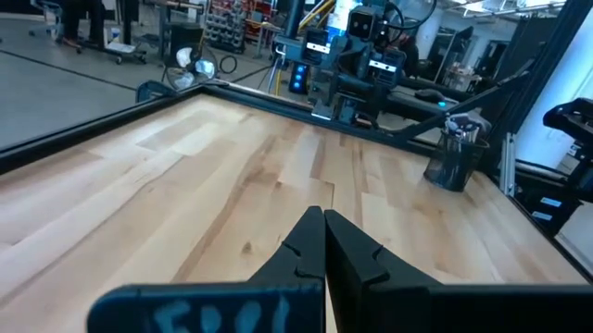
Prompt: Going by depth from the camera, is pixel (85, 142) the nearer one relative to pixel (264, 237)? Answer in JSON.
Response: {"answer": false}

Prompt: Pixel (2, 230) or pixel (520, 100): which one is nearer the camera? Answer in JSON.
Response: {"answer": "pixel (2, 230)"}

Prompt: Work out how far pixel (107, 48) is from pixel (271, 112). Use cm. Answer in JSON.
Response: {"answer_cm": 313.3}

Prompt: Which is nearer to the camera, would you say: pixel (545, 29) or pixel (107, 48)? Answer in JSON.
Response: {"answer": "pixel (545, 29)"}

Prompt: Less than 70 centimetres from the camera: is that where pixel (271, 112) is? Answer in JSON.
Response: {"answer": true}

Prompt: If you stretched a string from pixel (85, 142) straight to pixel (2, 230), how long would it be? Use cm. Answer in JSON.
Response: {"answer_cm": 13.2}

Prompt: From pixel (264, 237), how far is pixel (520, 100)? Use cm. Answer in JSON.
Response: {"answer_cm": 63.7}

